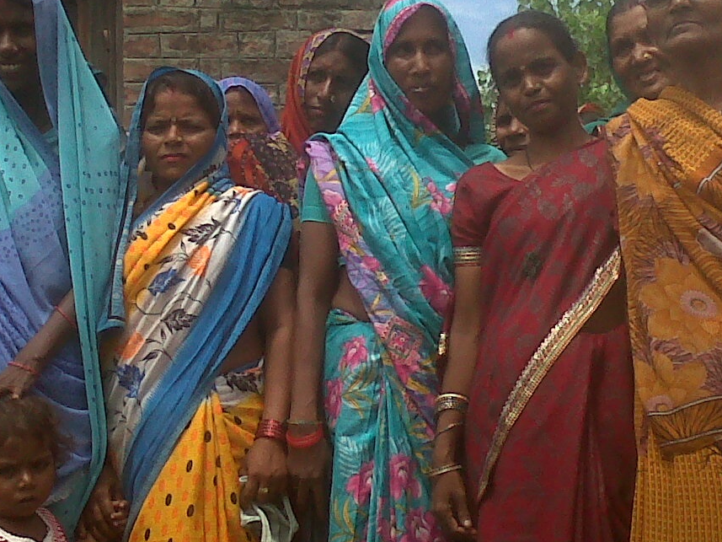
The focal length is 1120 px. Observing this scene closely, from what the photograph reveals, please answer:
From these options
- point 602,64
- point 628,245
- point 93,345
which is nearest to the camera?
point 628,245

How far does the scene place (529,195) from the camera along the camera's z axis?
8.42ft

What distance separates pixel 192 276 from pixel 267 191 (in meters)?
0.59

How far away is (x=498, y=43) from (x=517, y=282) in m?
0.67

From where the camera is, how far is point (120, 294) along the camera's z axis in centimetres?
284

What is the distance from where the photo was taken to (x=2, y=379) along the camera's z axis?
2.68 metres

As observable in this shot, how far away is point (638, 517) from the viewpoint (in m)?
2.20

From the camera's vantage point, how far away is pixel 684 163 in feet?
7.36

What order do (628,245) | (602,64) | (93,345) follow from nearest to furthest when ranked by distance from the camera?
(628,245) < (93,345) < (602,64)

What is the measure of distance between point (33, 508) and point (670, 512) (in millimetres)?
1394

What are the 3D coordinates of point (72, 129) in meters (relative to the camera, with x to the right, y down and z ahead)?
(-0.75, -0.37, 2.91)

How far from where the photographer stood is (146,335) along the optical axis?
282 centimetres

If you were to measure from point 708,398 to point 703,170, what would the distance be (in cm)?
45

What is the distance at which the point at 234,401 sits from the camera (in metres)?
2.81

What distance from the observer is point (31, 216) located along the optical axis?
287 cm

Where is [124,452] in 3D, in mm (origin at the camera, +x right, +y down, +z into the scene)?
(-578, 440, 2781)

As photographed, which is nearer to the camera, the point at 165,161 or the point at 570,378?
the point at 570,378

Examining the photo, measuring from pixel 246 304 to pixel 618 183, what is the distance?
39.6 inches

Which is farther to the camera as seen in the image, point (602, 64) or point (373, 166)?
point (602, 64)

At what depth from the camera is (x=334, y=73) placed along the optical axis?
3611 mm

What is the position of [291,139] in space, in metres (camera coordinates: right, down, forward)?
(-0.23, -0.44, 3.75)

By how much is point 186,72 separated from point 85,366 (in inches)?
33.3

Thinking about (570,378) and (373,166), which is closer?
(570,378)
